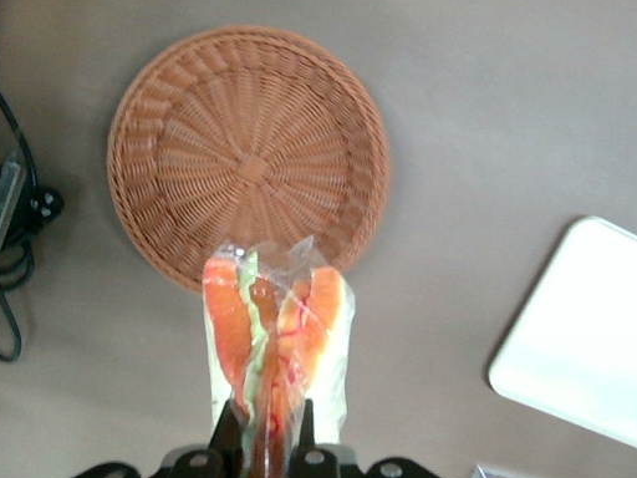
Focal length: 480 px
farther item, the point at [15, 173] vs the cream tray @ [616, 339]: The cream tray @ [616, 339].
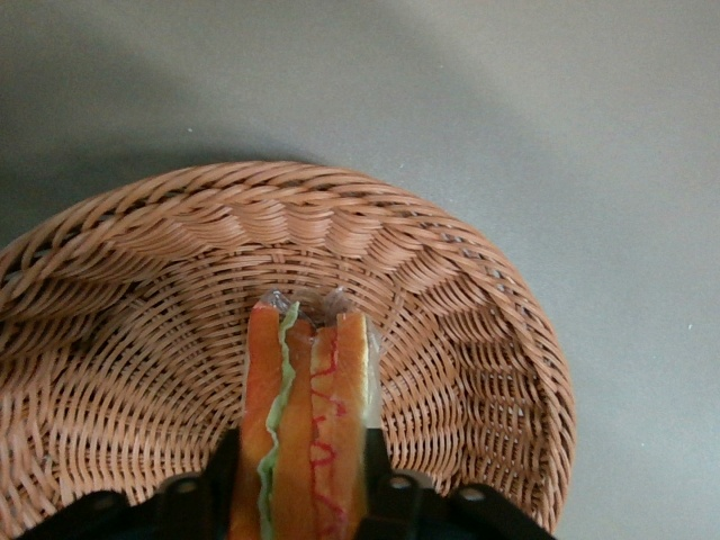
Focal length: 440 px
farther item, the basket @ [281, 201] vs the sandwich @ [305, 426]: The basket.
